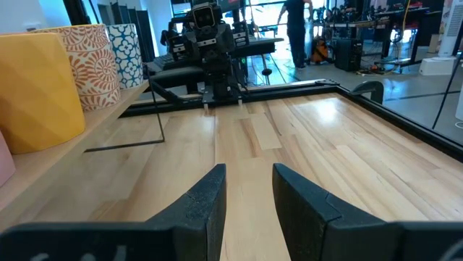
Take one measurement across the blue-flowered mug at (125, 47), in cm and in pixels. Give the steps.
True size ≈ 10.2 cm
Edges: (120, 25), (134, 86)
Apparent size = √((134 - 120)² + (86 - 25)²) = 63 px
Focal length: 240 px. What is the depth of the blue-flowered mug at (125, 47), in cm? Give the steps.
Distance = focal length × true size / apparent size = 240 × 10.2 / 63 = 38.9 cm
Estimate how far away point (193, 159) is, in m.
0.46
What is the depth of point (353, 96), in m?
0.66
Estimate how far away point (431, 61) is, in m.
3.49
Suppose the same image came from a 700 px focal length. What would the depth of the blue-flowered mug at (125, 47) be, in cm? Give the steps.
Distance = focal length × true size / apparent size = 700 × 10.2 / 63 = 113.3 cm
